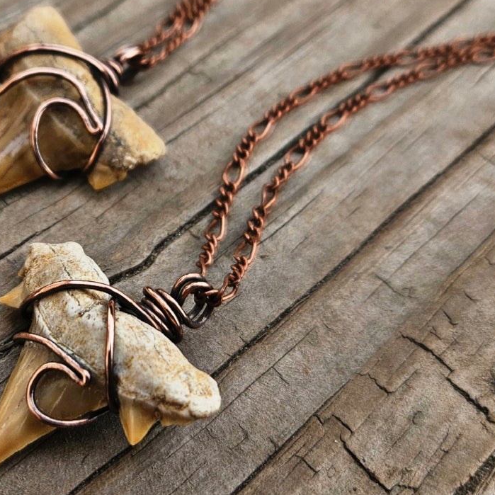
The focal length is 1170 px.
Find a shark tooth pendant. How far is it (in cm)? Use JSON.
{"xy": [89, 357], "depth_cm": 14.9}
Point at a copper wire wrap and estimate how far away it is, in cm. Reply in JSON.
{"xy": [146, 310], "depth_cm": 15.4}
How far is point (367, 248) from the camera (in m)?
0.168
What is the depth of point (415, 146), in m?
0.183
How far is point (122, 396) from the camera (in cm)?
14.5
